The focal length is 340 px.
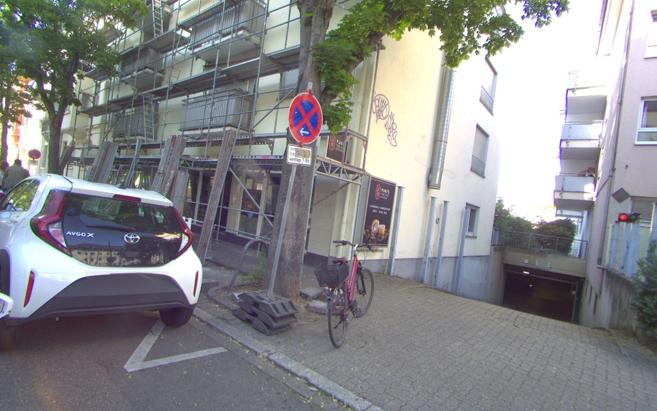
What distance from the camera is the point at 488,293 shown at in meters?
17.0

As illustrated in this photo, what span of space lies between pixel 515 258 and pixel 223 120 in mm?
18093

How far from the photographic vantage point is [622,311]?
7133mm

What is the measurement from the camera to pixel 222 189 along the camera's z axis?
25.3 feet

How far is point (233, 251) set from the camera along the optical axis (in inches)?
369

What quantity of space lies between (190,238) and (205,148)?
921cm

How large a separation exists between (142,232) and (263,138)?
18.0 feet

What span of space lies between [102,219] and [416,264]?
29.8 feet

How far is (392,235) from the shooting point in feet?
30.3

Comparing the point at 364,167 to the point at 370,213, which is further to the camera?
the point at 370,213

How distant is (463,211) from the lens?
1345cm

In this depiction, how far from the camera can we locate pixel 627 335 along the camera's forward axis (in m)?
5.65

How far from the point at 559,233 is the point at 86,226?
935 inches

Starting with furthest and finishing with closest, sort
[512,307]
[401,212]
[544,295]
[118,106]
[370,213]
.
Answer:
[544,295], [512,307], [118,106], [401,212], [370,213]

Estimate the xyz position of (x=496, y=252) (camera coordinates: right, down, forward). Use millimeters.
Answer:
(8697, 1902, 17659)

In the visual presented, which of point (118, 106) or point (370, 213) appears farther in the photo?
point (118, 106)

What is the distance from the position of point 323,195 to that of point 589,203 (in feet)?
59.0

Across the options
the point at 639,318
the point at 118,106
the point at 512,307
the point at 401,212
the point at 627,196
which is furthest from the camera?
the point at 512,307

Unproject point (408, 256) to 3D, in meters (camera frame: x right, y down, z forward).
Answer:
(2.36, 1.21, 10.15)

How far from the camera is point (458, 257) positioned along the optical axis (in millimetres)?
13536

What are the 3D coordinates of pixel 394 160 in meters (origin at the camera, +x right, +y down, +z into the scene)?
(1.71, -1.38, 8.92)

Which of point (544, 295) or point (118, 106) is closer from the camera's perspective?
point (118, 106)

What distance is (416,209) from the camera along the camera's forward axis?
1024 centimetres
